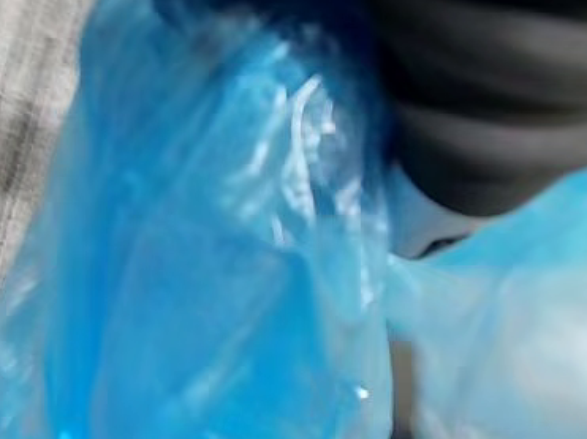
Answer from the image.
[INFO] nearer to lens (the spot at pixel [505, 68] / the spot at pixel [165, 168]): the spot at pixel [505, 68]
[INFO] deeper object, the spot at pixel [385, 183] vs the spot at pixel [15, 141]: the spot at pixel [15, 141]
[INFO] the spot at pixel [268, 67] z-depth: 61mm
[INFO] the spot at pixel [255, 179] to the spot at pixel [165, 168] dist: 14mm
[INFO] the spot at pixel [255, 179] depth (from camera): 66mm
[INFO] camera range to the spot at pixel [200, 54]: 63mm
